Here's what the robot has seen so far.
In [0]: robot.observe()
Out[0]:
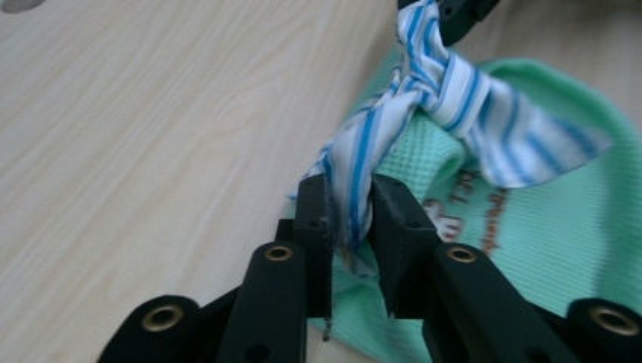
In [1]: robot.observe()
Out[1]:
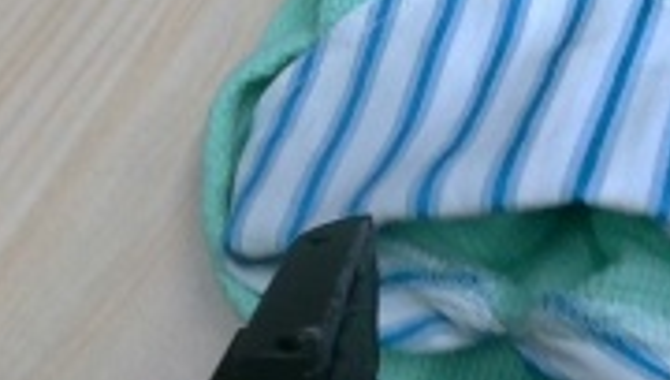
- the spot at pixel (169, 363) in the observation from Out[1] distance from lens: 173 mm
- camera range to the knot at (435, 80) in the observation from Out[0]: 108 mm
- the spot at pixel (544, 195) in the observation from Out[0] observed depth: 157 mm
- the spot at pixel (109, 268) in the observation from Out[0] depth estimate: 166 mm
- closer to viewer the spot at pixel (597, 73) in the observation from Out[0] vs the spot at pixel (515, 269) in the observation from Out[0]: The spot at pixel (515, 269) in the observation from Out[0]
